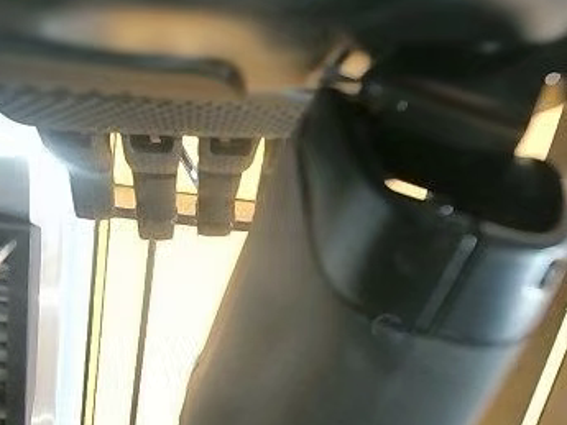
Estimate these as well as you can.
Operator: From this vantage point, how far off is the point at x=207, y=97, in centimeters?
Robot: It's about 6.5 cm away.
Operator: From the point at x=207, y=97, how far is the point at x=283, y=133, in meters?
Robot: It's about 0.020 m.
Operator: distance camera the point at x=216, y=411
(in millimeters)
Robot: I'd say 66 mm.
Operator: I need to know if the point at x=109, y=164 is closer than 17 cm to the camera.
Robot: yes
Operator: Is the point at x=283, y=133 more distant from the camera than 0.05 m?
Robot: yes
